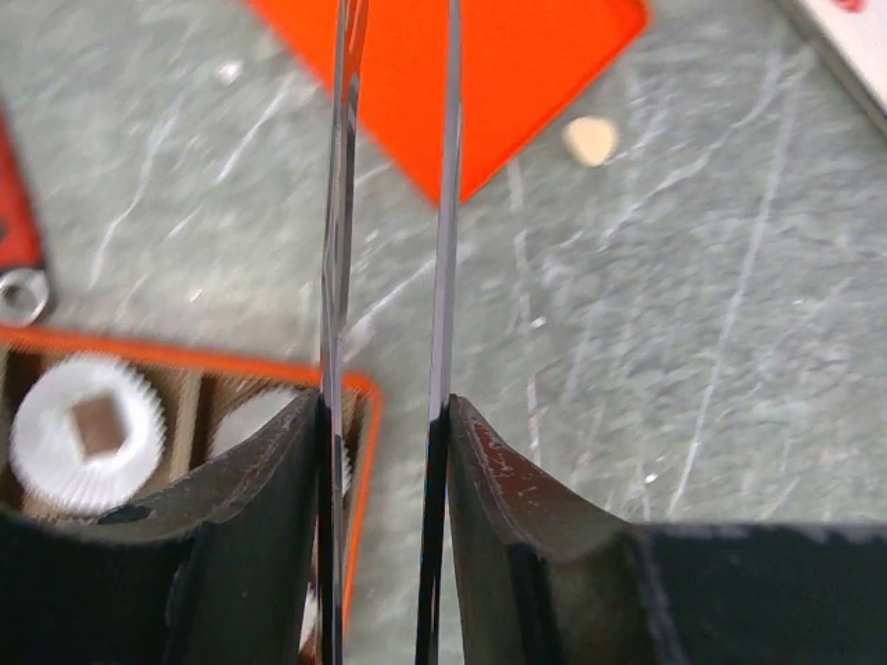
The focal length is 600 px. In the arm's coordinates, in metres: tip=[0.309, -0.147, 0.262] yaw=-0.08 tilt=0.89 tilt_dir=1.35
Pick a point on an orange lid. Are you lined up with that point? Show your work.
Orange lid: at (541, 47)
Going straight down, the gripper lands at: (336, 359)
Error right in the picture ≈ 0.134 m
Error up in the picture ≈ 0.211 m
Picture right, in the arm's axes = (cos(yaw), sin(yaw)) = (cos(-0.08), sin(-0.08)) = (0.997, -0.080)
Picture up, in the arm's axes = (-sin(yaw), cos(yaw)) = (0.080, 0.997)
Move = error right × picture right + error up × picture up = 0.134 × (0.997, -0.080) + 0.211 × (0.080, 0.997) = (0.150, 0.200) m
Goal = tip + move = (0.309, -0.147) + (0.150, 0.200) = (0.459, 0.053) m
Length of the move = √(0.150² + 0.200²) = 0.250 m
Lined up (within 0.02 m)? 0.250 ≥ 0.02, so no
